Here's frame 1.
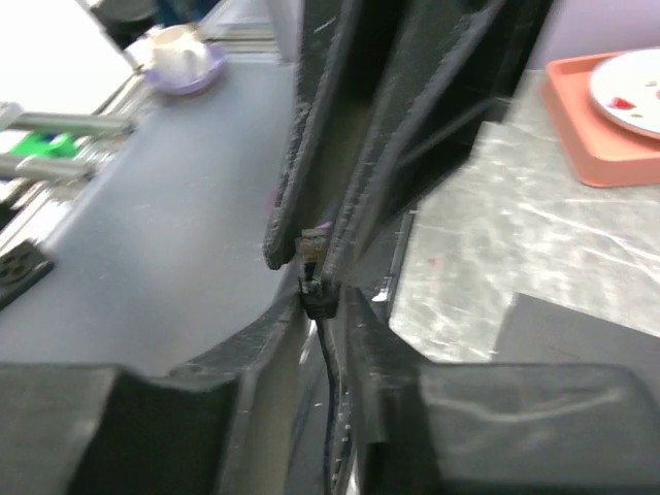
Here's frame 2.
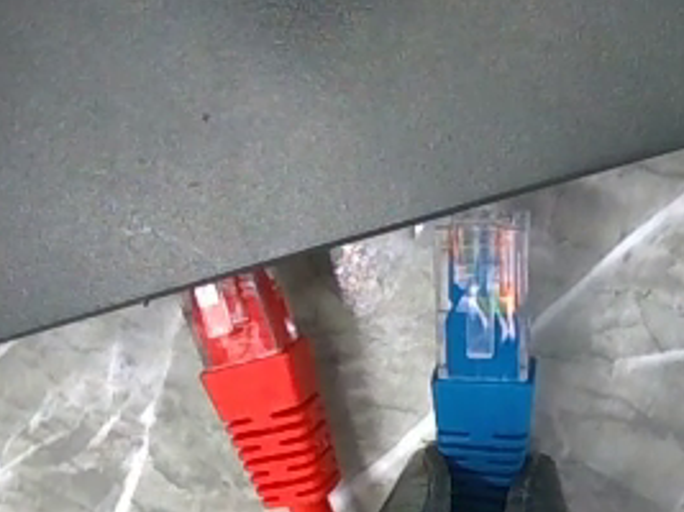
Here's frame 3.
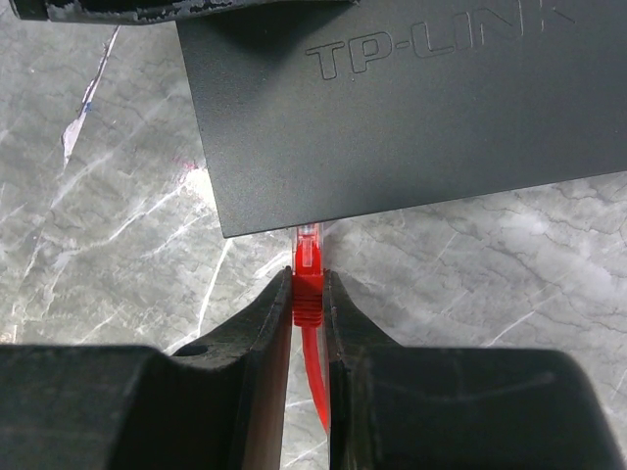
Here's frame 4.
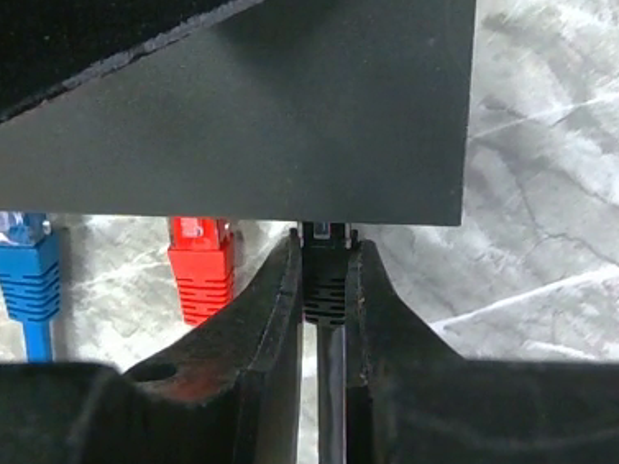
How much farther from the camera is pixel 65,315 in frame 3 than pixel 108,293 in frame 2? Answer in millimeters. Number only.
49
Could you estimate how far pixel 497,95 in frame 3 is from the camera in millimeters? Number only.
115
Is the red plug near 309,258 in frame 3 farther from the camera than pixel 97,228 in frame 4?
no
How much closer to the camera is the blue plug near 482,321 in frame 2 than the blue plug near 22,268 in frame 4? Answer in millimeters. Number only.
27
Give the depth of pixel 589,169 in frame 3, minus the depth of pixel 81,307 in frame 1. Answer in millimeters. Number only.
-376
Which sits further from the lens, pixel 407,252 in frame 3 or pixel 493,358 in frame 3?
pixel 407,252 in frame 3
